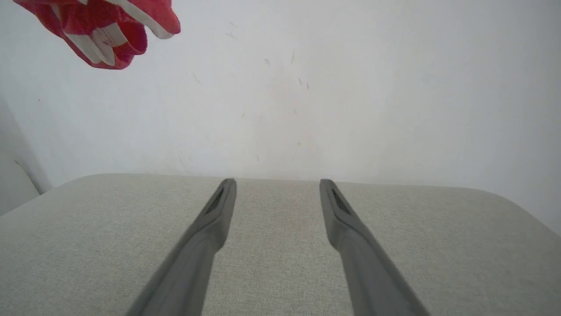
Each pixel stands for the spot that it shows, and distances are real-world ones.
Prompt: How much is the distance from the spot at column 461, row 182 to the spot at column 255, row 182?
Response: 0.530 m

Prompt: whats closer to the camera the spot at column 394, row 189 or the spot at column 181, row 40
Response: The spot at column 394, row 189

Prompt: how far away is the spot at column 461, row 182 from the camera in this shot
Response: 0.548 m

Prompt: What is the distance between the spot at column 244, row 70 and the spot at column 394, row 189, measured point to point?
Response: 0.435 m

